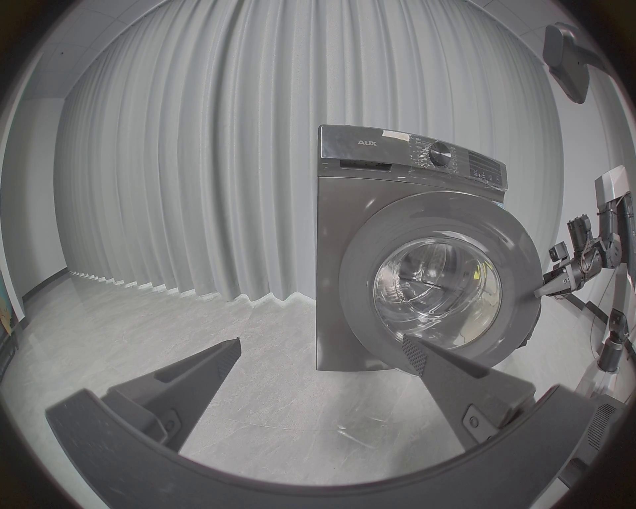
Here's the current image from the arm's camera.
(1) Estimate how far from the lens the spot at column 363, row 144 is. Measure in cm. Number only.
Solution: 34.2
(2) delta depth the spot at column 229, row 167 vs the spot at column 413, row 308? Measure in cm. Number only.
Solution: 30.1
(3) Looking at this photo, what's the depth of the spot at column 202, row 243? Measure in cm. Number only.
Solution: 99.5
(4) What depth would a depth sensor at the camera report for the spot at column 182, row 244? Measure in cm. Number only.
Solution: 98.8
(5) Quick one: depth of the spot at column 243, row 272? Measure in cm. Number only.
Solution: 104.1
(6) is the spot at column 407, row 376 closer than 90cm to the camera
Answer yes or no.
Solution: yes
